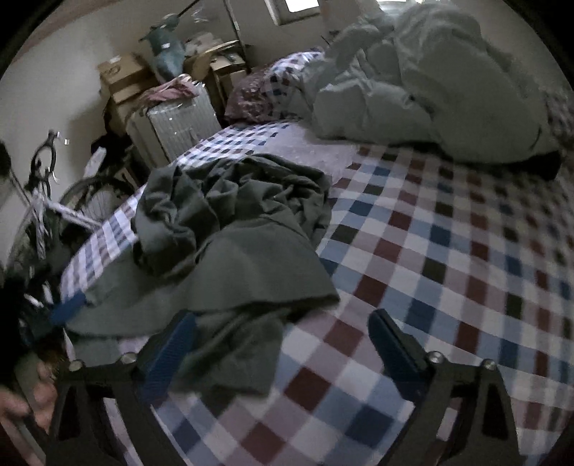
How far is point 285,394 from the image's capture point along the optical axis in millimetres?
120

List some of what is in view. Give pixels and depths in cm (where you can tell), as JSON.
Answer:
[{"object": "bicycle", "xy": [64, 201]}, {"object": "suitcase", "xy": [179, 125], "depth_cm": 85.3}, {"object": "clothes", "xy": [229, 251], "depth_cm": 20.8}]

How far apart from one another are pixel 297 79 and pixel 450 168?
49.7 cm

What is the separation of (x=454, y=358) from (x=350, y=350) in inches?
3.36

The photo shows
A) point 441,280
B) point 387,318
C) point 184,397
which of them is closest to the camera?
point 387,318

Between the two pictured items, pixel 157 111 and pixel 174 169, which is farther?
pixel 157 111

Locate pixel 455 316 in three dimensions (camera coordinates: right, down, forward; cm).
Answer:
(14.2, 5.5, 13.3)

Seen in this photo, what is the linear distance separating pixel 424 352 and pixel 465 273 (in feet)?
0.463

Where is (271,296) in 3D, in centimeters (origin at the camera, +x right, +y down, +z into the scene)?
(-0.9, 3.5, 16.3)

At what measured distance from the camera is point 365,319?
0.156 meters

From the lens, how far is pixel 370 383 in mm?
116

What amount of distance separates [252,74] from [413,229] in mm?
892

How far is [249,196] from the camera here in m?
0.244

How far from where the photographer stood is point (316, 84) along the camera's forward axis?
440mm

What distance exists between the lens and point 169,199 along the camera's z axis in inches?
10.07

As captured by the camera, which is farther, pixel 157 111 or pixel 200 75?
pixel 200 75

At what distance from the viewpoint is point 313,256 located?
0.194 m

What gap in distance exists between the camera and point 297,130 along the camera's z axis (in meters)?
0.492
